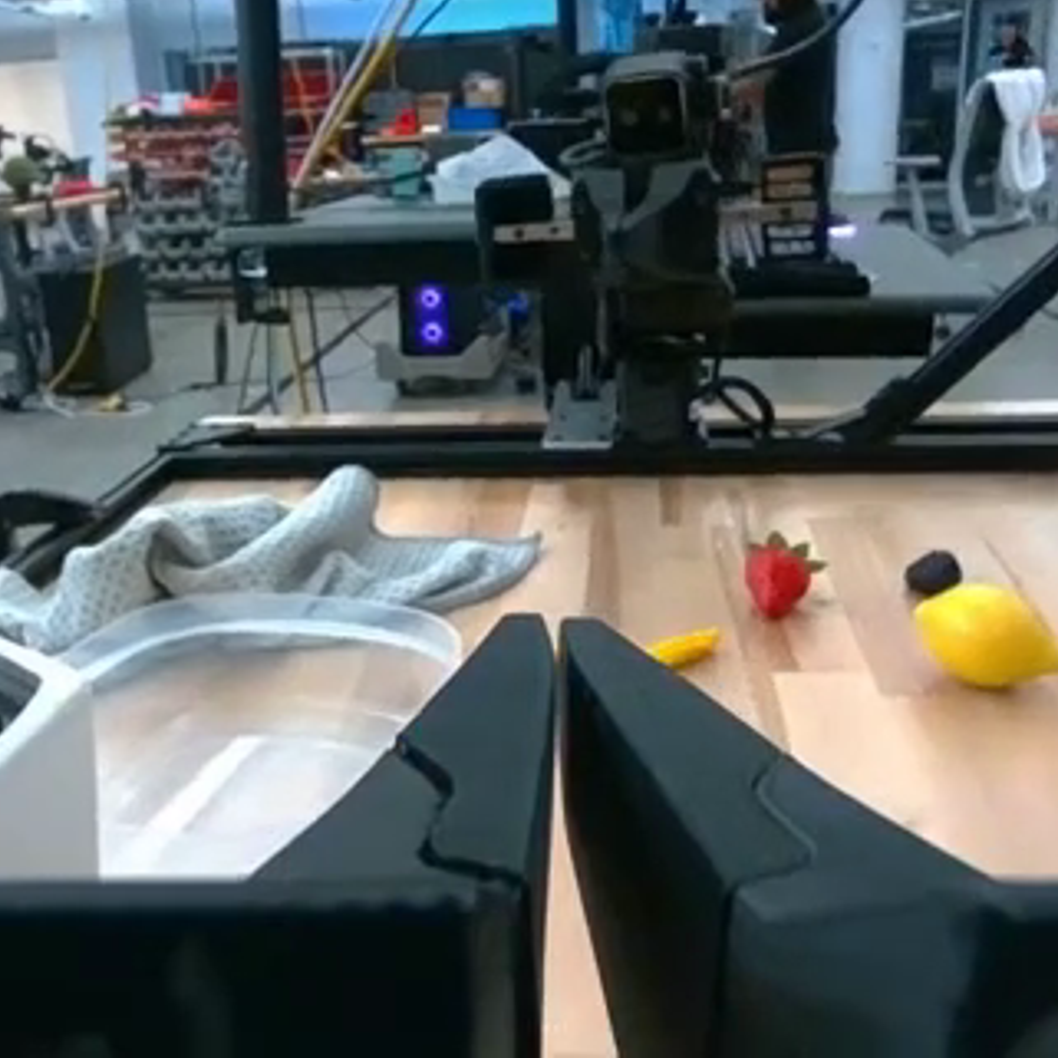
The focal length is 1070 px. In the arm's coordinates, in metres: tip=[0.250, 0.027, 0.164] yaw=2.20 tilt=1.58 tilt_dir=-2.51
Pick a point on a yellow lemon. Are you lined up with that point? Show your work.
Yellow lemon: at (987, 634)
Going straight down, the gripper lands: below the image
Offset right in the image ≈ 0.217 m
Offset up in the image ≈ 0.333 m
Image right, in the arm's axes = (cos(yaw), sin(yaw)) = (cos(2.20), sin(2.20)) = (-0.589, 0.808)
Image up, in the arm's axes = (-sin(yaw), cos(yaw)) = (-0.808, -0.589)
Move = offset right × image right + offset up × image up = 0.217 × (-0.589, 0.808) + 0.333 × (-0.808, -0.589) = (-0.397, -0.021) m
New position = tip + move = (0.250, 0.027) + (-0.397, -0.021) = (-0.147, 0.006) m
Length of the move = √((-0.397)² + (-0.021)²) = 0.398 m
Lined up (within 0.02 m)? 0.398 ≥ 0.02, so no
